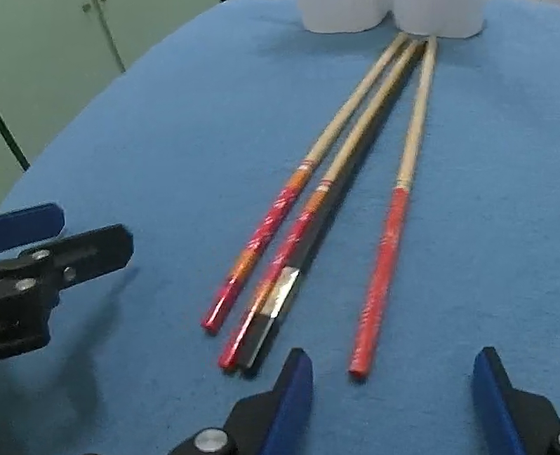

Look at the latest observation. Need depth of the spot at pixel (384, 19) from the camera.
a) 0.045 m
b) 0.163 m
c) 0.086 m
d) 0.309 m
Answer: d)
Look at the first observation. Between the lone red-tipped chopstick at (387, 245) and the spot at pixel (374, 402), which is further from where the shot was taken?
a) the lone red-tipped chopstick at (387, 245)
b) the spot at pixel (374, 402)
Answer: a)
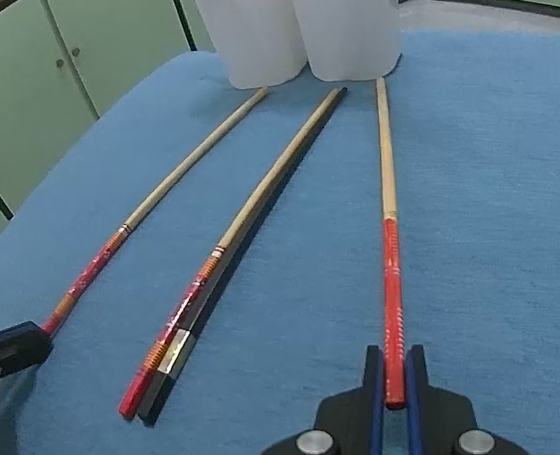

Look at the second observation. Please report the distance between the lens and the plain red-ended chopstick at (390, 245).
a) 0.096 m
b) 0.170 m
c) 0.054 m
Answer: b)
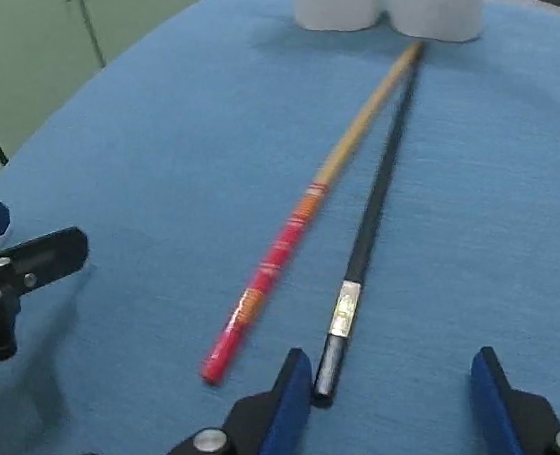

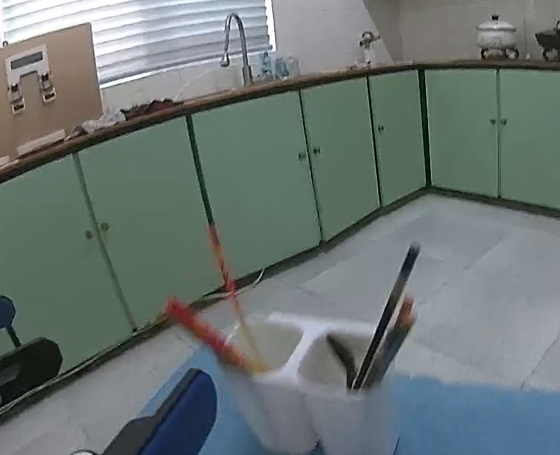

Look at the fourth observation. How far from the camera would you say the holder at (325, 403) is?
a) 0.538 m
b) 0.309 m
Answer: b)
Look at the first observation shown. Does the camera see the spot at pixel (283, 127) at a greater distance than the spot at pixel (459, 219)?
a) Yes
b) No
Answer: a)
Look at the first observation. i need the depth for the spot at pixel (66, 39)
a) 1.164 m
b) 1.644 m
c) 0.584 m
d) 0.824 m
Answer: a)
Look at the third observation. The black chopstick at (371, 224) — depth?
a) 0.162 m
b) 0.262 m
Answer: a)
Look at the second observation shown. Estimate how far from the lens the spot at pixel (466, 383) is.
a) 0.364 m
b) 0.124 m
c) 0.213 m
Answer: b)
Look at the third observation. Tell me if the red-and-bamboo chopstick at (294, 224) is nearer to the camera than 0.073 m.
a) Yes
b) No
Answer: b)
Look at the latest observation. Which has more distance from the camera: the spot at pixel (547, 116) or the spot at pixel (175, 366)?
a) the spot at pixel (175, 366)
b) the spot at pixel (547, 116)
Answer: b)
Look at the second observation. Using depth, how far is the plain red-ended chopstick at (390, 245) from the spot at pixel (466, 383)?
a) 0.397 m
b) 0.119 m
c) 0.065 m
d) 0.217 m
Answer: c)
